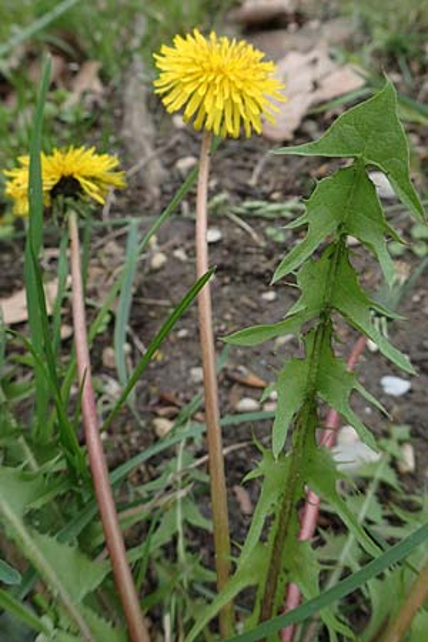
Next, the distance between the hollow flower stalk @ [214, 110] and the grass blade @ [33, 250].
6.7 cm
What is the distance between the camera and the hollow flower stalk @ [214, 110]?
35.7 cm
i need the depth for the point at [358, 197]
29.4 cm
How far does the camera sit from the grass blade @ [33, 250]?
34.8 cm
